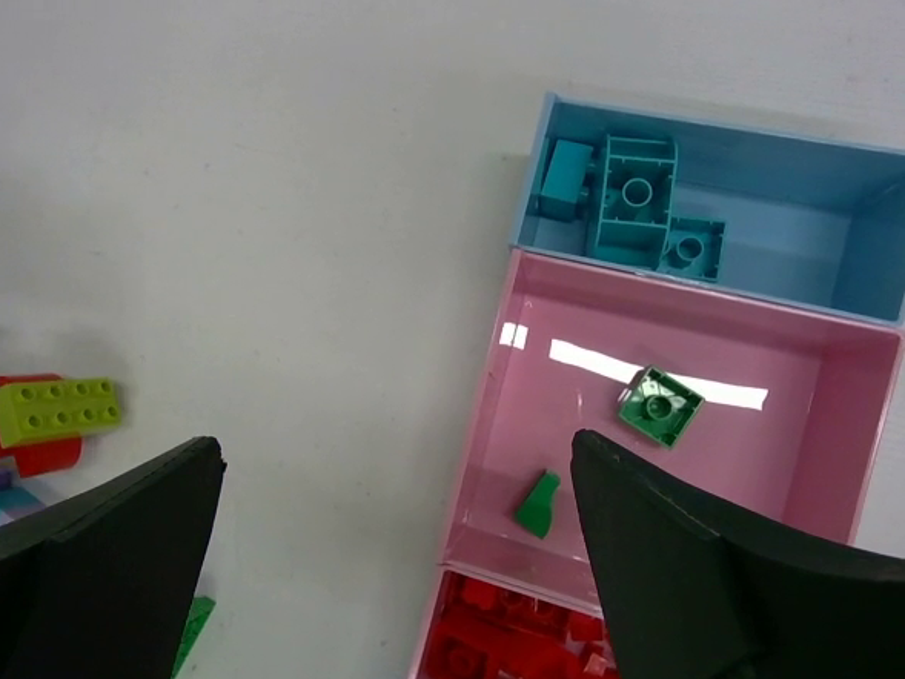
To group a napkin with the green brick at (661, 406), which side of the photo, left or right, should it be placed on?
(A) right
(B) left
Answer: A
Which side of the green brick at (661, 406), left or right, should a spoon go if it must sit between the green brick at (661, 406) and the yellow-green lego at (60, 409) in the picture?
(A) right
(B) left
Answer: B
